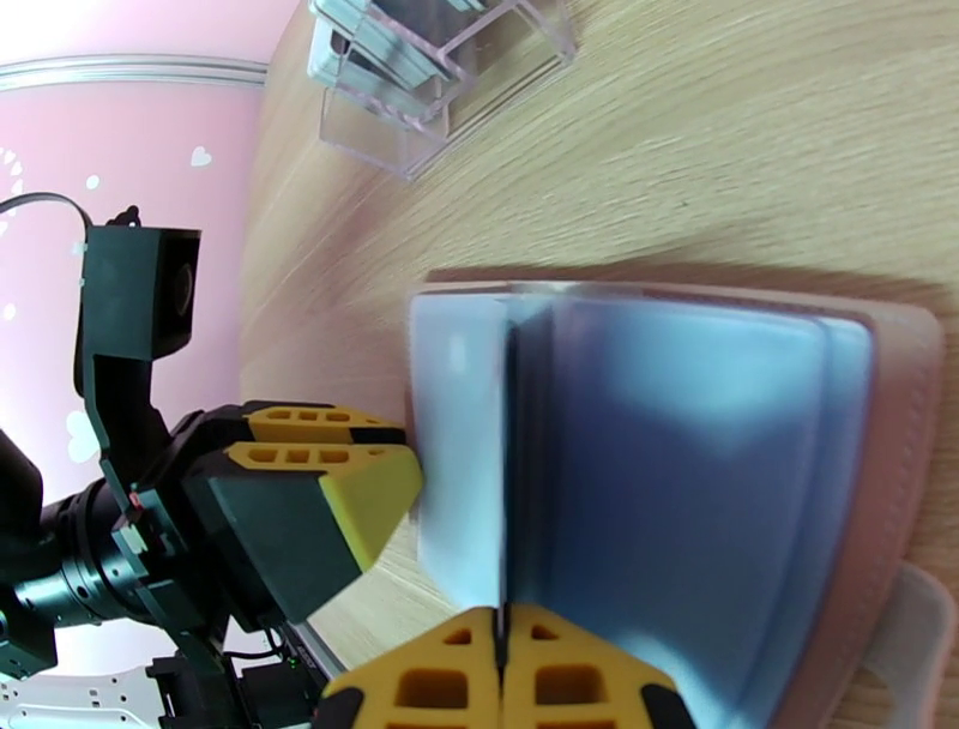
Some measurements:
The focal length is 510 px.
Q: To reach the pink cover located at (899, 480), does the blue card located at (671, 480) need to go left or right, judging by the image?
A: right
Q: Is the blue card located at (671, 480) supposed to come closer to the camera or go farther from the camera to get to the pink cover located at (899, 480)?
A: closer
